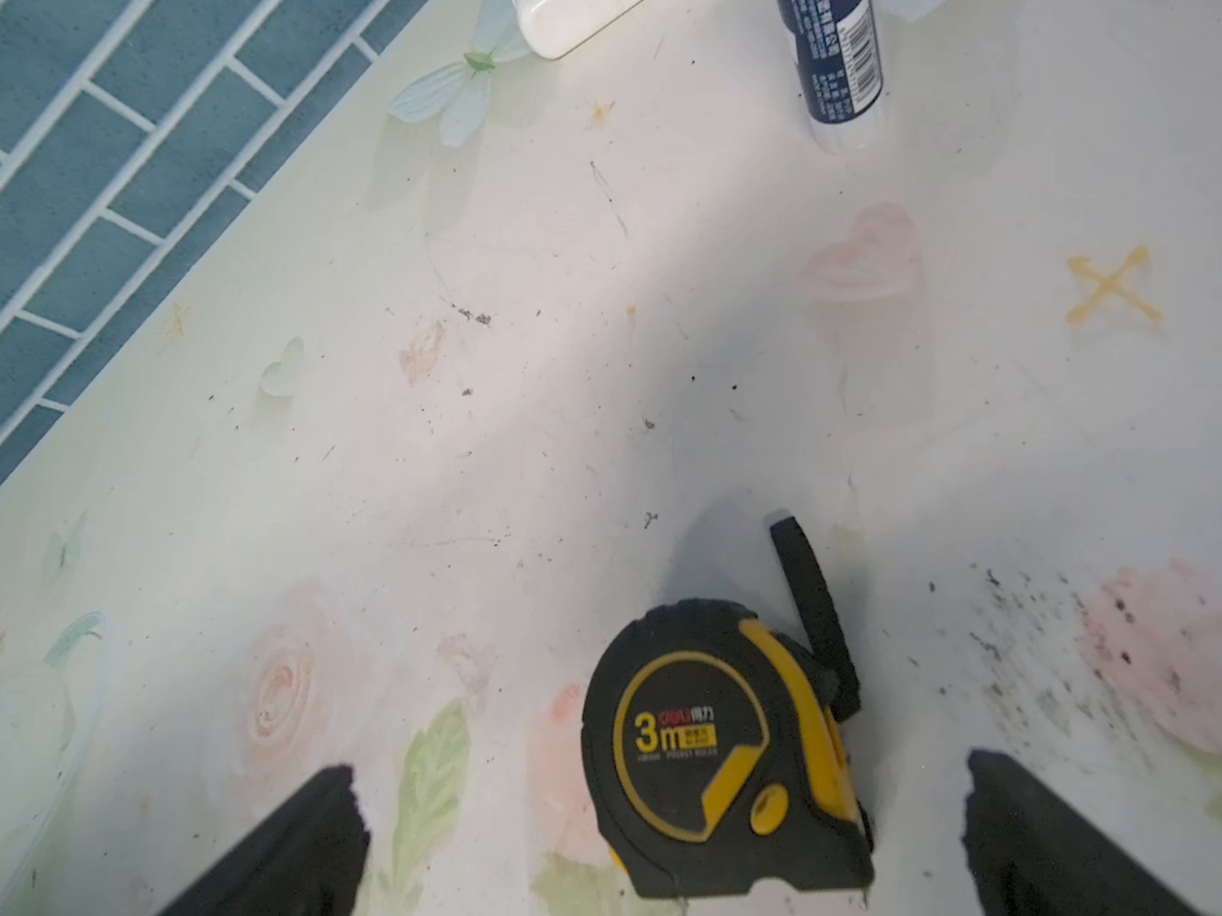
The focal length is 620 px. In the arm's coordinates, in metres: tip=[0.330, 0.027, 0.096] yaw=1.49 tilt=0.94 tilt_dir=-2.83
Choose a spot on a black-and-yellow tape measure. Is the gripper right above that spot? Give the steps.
Black-and-yellow tape measure: pixel (710, 746)
Spot straight below the gripper: (762, 757)
Offset right in the picture ≈ -0.012 m
Offset up in the picture ≈ 0.002 m
Picture right, in the arm's axes = (cos(yaw), sin(yaw)) = (cos(1.49), sin(1.49)) = (0.081, 0.997)
Picture up, in the arm's axes = (-sin(yaw), cos(yaw)) = (-0.997, 0.081)
Move = offset right × picture right + offset up × picture up = -0.012 × (0.081, 0.997) + 0.002 × (-0.997, 0.081) = (-0.003, -0.012) m
New position = tip + move = (0.330, 0.027) + (-0.003, -0.012) = (0.327, 0.015) m
Length of the move = √((-0.003)² + (-0.012)²) = 0.012 m
Lined up (within 0.02 m)? 0.012 < 0.02, so yes
